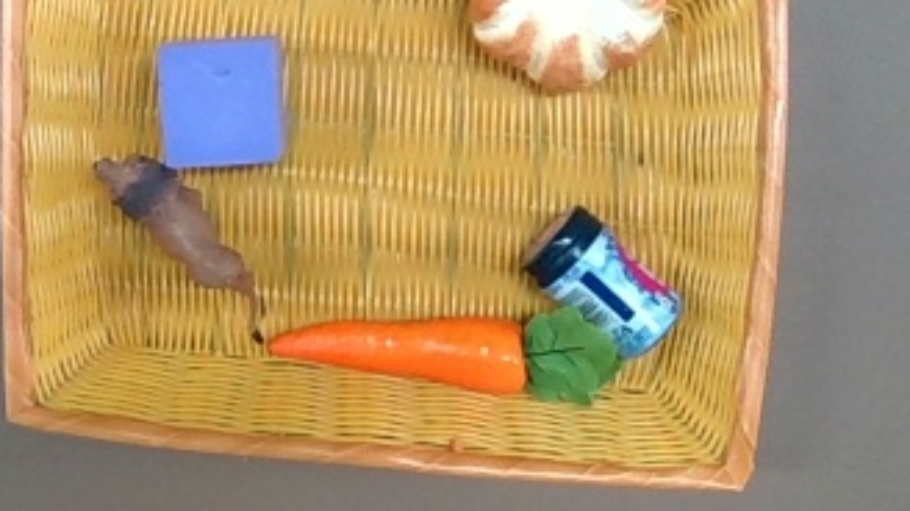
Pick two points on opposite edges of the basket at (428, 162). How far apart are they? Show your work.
Actual size: about 39.3 cm
Edge pixels: (5, 157), (780, 211)
Size in pixels = sqrt((780 - 5)^2 + (211 - 157)^2) = 777 px
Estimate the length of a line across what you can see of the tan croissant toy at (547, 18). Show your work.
Actual size: about 9.6 cm
Edge pixels: (469, 16), (661, 21)
Size in pixels = sqrt((661 - 469)^2 + (21 - 16)^2) = 192 px
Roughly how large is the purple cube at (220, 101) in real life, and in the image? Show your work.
Actual size: about 6.3 cm
Edge pixels: (217, 39), (224, 163)
Size in pixels = sqrt((224 - 217)^2 + (163 - 39)^2) = 124 px
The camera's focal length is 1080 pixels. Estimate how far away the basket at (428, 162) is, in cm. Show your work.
Distance = focal length * actual size / size in pixels = 1080 * 39.3 / 777 = 54.6 cm
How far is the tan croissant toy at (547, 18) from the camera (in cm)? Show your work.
Distance = focal length * actual size / size in pixels = 1080 * 9.6 / 192 = 54.0 cm
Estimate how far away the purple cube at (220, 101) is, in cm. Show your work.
Distance = focal length * actual size / size in pixels = 1080 * 6.3 / 124 = 54.9 cm
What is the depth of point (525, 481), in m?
0.621
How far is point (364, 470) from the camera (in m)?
0.623
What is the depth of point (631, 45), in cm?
54.3
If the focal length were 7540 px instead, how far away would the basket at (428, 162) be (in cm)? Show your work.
Distance = focal length * actual size / size in pixels = 7540 * 39.3 / 777 = 381.4 cm
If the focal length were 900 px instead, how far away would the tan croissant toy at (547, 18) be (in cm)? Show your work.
Distance = focal length * actual size / size in pixels = 900 * 9.6 / 192 = 45.0 cm
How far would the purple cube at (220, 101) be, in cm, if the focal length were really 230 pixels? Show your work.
Distance = focal length * actual size / size in pixels = 230 * 6.3 / 124 = 11.7 cm
